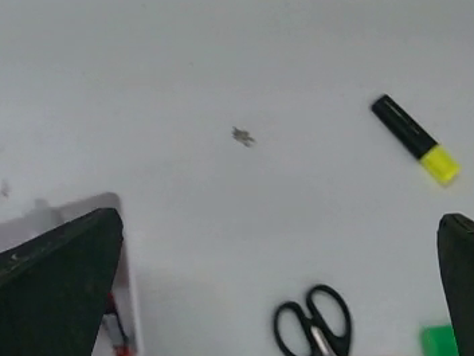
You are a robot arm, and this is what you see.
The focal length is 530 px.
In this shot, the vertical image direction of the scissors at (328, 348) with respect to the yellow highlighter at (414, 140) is down.
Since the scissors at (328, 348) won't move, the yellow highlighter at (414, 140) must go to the left in the image to meet it.
